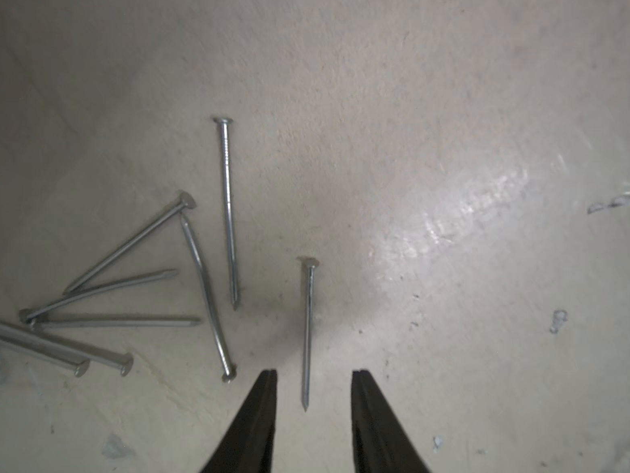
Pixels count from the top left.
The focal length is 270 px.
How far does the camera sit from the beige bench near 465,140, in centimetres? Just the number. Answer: 10.0
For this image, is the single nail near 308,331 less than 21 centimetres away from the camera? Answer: Yes.
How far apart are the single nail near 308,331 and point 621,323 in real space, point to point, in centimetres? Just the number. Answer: 13.8
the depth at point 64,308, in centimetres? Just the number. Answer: 12.4
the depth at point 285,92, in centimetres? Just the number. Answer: 9.7
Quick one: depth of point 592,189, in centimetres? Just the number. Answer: 10.3
